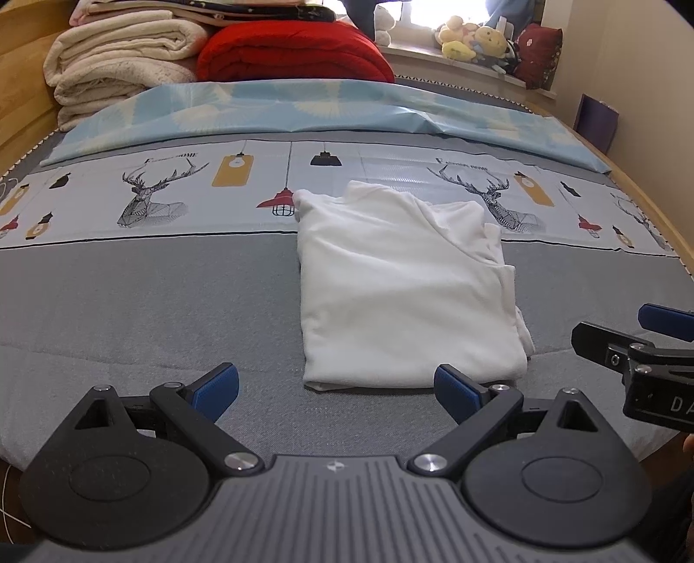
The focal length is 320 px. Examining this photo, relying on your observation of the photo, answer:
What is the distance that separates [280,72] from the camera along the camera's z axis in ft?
2.44

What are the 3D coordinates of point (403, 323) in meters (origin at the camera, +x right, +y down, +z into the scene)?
(0.061, 0.031, 0.299)

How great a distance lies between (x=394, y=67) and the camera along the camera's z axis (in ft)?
3.84

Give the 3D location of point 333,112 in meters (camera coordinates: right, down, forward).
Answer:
(-0.011, -0.439, 0.713)

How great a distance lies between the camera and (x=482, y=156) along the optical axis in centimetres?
68.2

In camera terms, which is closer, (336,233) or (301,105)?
(336,233)

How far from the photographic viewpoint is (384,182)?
0.54m

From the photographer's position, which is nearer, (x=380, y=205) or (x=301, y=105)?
(x=380, y=205)

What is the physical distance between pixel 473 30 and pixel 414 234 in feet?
5.04

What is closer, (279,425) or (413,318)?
(279,425)

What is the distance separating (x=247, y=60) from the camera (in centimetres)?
70.1

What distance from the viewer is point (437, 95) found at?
0.84 metres

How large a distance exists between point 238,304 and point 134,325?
0.12m

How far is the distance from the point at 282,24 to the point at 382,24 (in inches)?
27.08

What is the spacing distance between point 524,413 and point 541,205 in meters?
0.63

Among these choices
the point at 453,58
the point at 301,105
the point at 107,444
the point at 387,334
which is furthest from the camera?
the point at 453,58

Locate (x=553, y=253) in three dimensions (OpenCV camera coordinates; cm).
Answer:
(36.0, -6.2, 45.2)

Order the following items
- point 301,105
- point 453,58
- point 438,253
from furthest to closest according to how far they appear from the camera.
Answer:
point 453,58, point 301,105, point 438,253

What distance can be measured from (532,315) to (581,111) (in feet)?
4.65

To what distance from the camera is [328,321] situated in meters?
0.30

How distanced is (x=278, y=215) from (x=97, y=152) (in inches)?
24.21

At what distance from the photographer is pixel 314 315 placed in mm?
304

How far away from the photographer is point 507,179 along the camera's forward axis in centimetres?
61.3
